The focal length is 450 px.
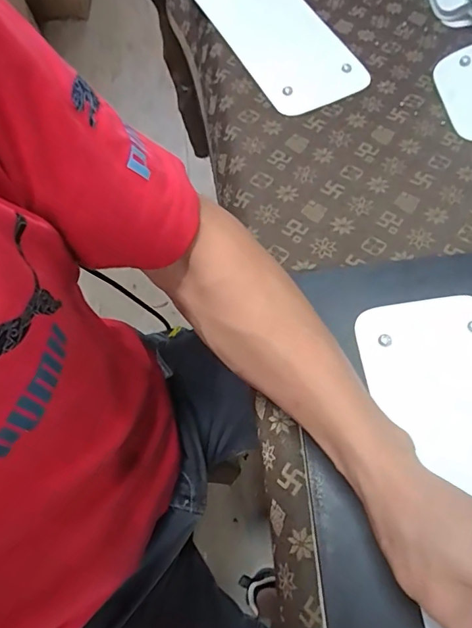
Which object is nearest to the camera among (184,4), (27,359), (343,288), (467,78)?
(27,359)

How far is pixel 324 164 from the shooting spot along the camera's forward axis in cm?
48.5

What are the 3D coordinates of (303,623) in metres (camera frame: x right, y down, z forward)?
(0.048, 0.218, 0.300)

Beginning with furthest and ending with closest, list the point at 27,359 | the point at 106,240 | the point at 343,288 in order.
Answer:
the point at 343,288 → the point at 106,240 → the point at 27,359

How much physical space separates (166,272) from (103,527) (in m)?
0.210

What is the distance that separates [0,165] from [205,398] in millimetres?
382

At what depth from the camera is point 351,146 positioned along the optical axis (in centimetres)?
48.9

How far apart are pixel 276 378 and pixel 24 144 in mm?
193

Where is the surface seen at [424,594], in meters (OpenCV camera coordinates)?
(0.106, 0.157, 0.233)

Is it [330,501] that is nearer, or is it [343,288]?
[330,501]

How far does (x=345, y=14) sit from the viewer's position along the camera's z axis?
593 mm

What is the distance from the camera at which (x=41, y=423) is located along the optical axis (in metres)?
0.266

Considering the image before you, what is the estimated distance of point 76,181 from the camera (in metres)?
0.257

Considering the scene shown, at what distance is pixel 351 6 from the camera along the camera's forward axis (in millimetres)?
593

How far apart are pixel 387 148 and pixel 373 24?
0.674 ft

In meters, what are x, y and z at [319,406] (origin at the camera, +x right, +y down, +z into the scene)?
(0.056, 0.061, 0.288)

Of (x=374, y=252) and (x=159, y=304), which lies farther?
(x=159, y=304)

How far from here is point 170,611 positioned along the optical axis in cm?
43.9

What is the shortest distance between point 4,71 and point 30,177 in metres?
0.045

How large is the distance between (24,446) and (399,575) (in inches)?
8.84

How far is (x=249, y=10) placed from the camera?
61.2 cm

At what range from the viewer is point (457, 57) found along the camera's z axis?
0.503 metres

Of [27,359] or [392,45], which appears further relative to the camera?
[392,45]
